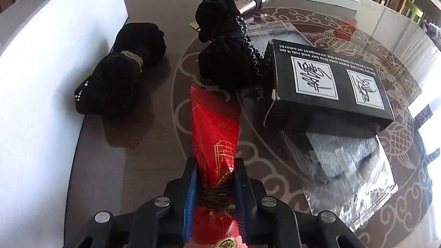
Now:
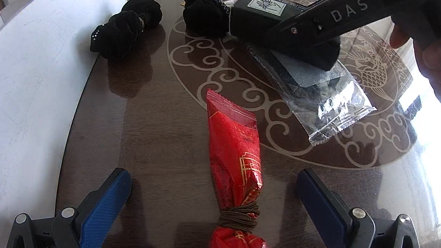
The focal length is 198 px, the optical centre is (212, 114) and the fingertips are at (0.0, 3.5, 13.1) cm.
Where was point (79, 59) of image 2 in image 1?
[65, 117]
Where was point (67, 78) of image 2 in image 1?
[52, 146]
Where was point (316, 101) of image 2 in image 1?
[340, 193]
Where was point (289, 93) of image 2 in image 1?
[311, 180]
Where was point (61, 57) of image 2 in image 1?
[41, 121]
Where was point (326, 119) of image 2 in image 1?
[346, 219]
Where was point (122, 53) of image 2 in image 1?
[115, 113]
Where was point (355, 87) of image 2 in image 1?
[382, 165]
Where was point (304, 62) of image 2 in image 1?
[337, 136]
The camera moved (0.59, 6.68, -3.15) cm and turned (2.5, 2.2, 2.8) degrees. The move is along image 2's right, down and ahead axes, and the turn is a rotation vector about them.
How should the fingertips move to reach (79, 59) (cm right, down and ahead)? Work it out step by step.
In image 1: (65, 117)
Lens distortion: too large to triangulate
Depth by eye ≈ 15.1 cm
Right of the camera ≈ -12.6 cm
Down from the camera ≈ -5.2 cm
Offset = (right, down, depth) - fingertips = (-12.6, -5.2, 15.1) - (0.0, 3.5, 13.1) = (-12.6, -8.7, 2.0) cm
Would the fingertips close on that exact spot? no
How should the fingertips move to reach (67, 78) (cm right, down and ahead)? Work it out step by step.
In image 1: (52, 146)
Lens distortion: too large to triangulate
Depth by eye ≈ 13.4 cm
Right of the camera ≈ -12.4 cm
Down from the camera ≈ -3.0 cm
Offset = (right, down, depth) - fingertips = (-12.4, -3.0, 13.4) - (0.0, 3.5, 13.1) = (-12.4, -6.5, 0.3) cm
Would the fingertips close on that exact spot? no
